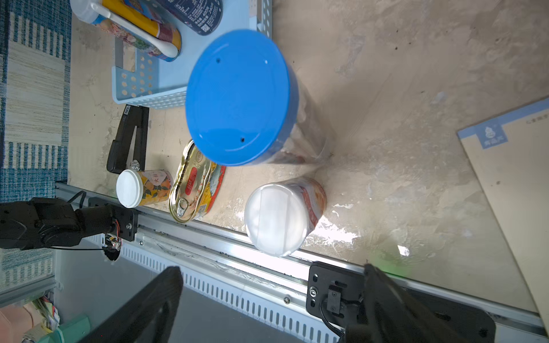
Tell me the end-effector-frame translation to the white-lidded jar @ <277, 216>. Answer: 0.5 cm to the right, 3.1 cm down, 8.2 cm forward
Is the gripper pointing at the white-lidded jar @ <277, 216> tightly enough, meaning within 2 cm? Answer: Nope
